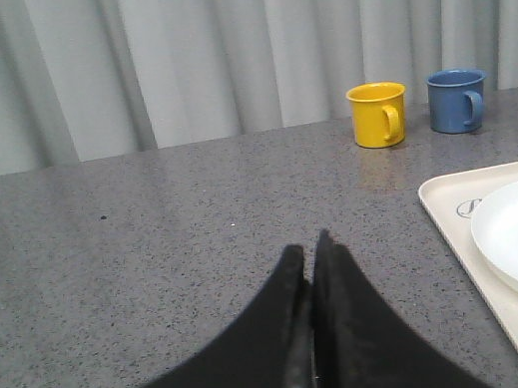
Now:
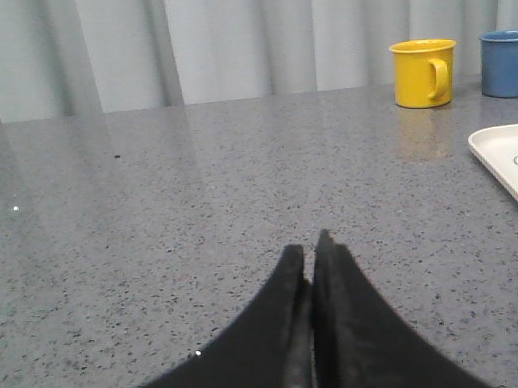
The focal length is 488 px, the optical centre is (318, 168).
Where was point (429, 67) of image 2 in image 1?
[383, 114]
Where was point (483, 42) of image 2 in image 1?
[429, 86]
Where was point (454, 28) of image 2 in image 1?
[404, 62]
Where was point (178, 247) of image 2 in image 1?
[175, 321]
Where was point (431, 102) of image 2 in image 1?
[387, 142]
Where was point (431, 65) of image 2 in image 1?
[384, 112]
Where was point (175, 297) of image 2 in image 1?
hidden
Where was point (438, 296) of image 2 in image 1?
hidden
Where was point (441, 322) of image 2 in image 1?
hidden
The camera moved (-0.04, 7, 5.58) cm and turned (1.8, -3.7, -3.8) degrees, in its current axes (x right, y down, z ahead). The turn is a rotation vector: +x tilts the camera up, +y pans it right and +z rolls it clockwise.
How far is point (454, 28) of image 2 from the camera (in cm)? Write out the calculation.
Same point in image 1: (404, 62)
Lens distortion: small
Corrected for the turn = (404, 62) rotated by (-1.8, 3.7, 3.8) degrees = (443, 84)
Parallax in y = 84 - 28 = 56 px
Pixels from centre = 84 - 168 = -84 px
Depth = (focal length · move down - pixels from centre · move ahead) / parallax = (488 · 7 - (-84) · 5.58) / 56 = (3416 - (-468.72)) / 56 = 3884.72 / 56 = 69.4 cm
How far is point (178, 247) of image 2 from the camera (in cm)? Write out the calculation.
Same point in image 1: (175, 321)
Lens distortion: small
Corrected for the turn = (175, 321) rotated by (-1.8, 3.7, 3.8) degrees = (197, 326)
Parallax in y = 326 - 247 = 79 px
Pixels from centre = 326 - 168 = 158 px
Depth = (focal length · move down - pixels from centre · move ahead) / parallax = (488 · 7 - 158 · 5.58) / 79 = (3416 - 881.64) / 79 = 2534.36 / 79 = 32.1 cm
